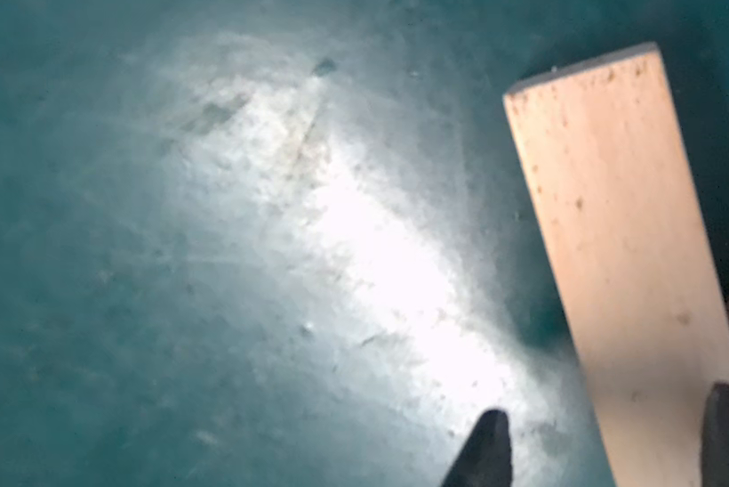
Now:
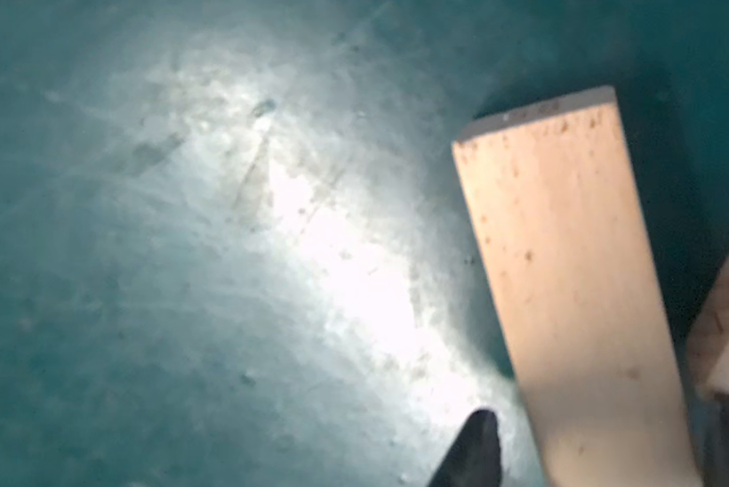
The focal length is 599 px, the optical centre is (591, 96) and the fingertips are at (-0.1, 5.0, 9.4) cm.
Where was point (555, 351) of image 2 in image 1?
[606, 296]
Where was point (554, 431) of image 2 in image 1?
[606, 377]
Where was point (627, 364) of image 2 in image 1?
[677, 309]
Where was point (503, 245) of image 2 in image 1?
[554, 194]
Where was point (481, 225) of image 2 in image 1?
[532, 175]
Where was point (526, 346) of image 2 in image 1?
[578, 292]
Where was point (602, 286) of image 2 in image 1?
[651, 232]
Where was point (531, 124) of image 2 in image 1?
[578, 74]
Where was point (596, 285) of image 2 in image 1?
[645, 231]
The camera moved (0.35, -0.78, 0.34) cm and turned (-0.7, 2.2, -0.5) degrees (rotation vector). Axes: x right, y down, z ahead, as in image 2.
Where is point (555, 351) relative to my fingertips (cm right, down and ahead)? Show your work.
Match in image 1: (606, 296)
Lens distortion: small
With the camera's turn undone = (606, 296) rotated by (0.7, -2.2, 0.5) degrees = (581, 288)
Shift in y = 288 - 351 = -63 px
Pixels from centre = 288 - 96 = 192 px
Depth = (focal length * move down - pixels from centre * move ahead) / shift = (599 * (-0.78) - 192 * 0.34) / (-63) = (-467.22 - 65.28) / (-63) = -532.5 / (-63) = 8.5 cm
Right of the camera ≈ -0.5 cm
Down from the camera ≈ 3.4 cm
Offset = (right, down, depth) - fingertips = (-0.5, 3.4, 8.5) - (-0.1, 5.0, 9.4) = (-0.4, -1.6, -0.9) cm
If I closed now, would that point be between the fingertips? no
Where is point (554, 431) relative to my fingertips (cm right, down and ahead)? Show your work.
Match in image 1: (606, 377)
Lens distortion: small
With the camera's turn undone = (606, 377) rotated by (0.7, -2.2, 0.5) degrees = (581, 368)
Shift in y = 368 - 431 = -63 px
Pixels from centre = 368 - 96 = 272 px
Depth = (focal length * move down - pixels from centre * move ahead) / shift = (599 * (-0.78) - 272 * 0.34) / (-63) = (-467.22 - 92.48) / (-63) = -559.7 / (-63) = 8.9 cm
Right of the camera ≈ -0.6 cm
Down from the camera ≈ 4.7 cm
Offset = (right, down, depth) - fingertips = (-0.6, 4.7, 8.9) - (-0.1, 5.0, 9.4) = (-0.5, -0.3, -0.5) cm
If I closed now, would that point be between the fingertips? yes
